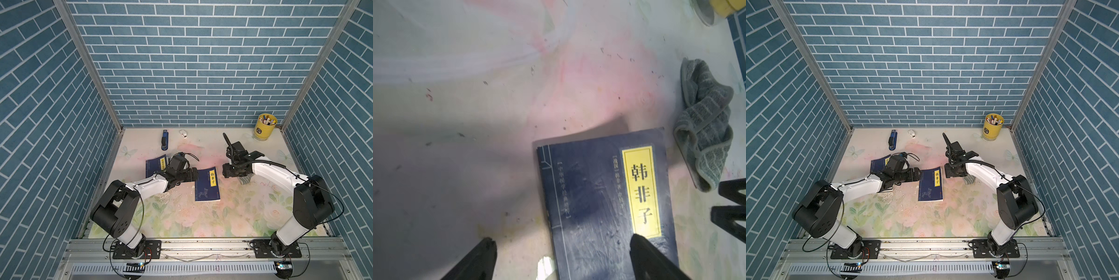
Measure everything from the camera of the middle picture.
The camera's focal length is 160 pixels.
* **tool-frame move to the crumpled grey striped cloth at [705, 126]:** Right by 22.3 centimetres, up by 0.8 centimetres and forward by 17.1 centimetres
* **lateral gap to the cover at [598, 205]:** Right by 3.2 centimetres
